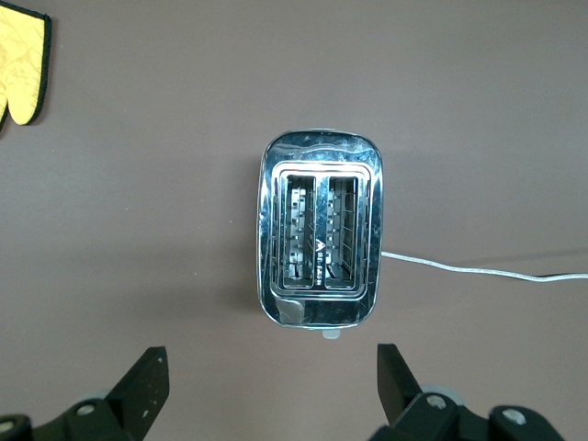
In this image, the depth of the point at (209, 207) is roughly 24 inches.
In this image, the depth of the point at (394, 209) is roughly 24 inches.
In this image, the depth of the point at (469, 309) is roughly 25 inches.
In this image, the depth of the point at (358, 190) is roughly 18 inches.
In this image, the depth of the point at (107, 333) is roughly 24 inches.
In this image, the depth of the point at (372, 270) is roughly 18 inches.
